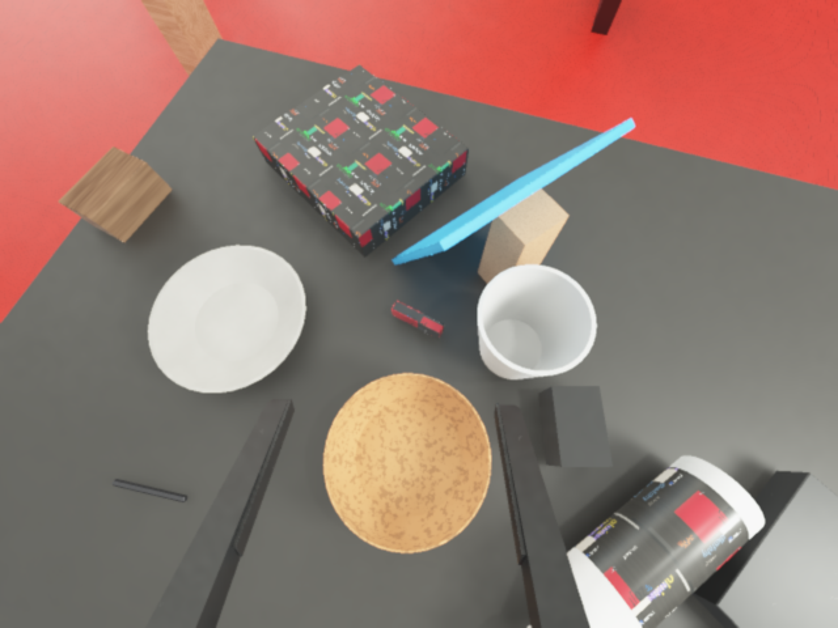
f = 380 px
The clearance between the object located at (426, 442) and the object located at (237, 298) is 7.8 centimeters.
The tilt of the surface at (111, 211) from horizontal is 90 degrees.
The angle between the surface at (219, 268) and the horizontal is 34 degrees.
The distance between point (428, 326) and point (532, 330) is 10.1 centimeters.
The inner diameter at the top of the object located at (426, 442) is 12.4 centimeters.
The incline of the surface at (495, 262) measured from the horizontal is 90 degrees.
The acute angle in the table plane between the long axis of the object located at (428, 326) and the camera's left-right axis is 29 degrees.
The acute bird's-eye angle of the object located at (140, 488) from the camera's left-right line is 11 degrees.
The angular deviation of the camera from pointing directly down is 20 degrees.
